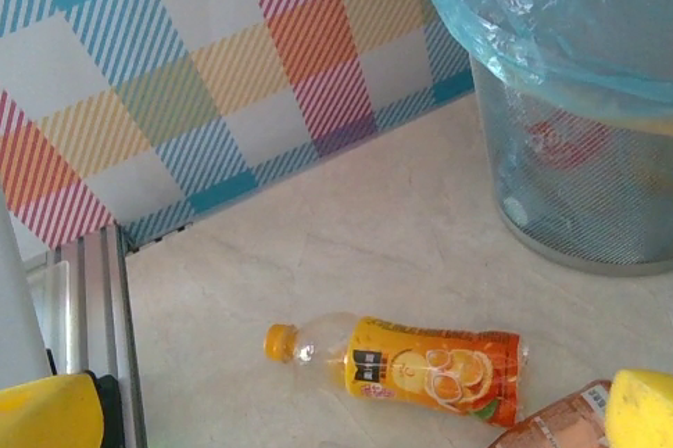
From which side should air be blown at the orange bottle @ (450, 371) to move it away from the photo's middle, left or right? Answer: left
In a horizontally flipped print of this photo, which half, right or left, should you tell a friend to check for the part of the bin @ (634, 65)? Answer: left
